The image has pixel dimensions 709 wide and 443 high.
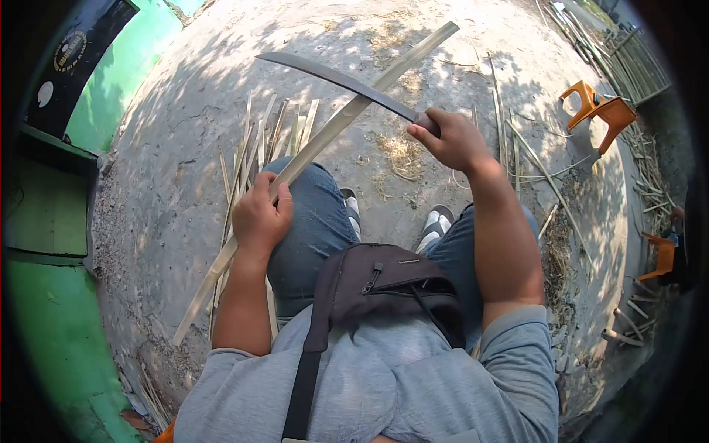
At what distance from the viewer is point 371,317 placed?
11.30 inches

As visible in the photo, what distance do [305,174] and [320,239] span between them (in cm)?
11.1

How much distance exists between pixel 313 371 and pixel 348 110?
0.354 meters

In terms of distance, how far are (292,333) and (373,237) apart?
1.576ft

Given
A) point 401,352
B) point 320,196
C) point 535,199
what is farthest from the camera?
point 535,199

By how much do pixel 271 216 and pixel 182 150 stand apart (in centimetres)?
92.4

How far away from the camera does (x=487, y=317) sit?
0.289m

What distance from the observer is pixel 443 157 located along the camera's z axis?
31.6 cm

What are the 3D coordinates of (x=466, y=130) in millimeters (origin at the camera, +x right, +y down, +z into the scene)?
(168, -144, 292)

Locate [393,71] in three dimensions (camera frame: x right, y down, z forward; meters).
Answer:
(0.061, -0.250, 0.303)

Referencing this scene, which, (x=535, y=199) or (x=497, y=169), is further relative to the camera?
(x=535, y=199)

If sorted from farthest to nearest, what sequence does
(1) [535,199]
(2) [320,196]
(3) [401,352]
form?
(1) [535,199] → (2) [320,196] → (3) [401,352]

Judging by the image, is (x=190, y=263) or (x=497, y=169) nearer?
(x=497, y=169)

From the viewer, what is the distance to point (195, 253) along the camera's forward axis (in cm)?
73.5

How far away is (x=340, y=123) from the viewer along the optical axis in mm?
328

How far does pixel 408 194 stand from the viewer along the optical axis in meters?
0.755

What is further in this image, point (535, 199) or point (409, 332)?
point (535, 199)

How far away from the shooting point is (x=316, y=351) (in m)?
0.205

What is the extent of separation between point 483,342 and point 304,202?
35.3 cm

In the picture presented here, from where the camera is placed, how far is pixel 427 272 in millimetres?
317

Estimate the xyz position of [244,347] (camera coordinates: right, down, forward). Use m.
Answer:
(-0.165, 0.181, 0.272)

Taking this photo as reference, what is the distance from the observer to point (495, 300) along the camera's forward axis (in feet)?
0.932

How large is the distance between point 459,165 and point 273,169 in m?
0.311
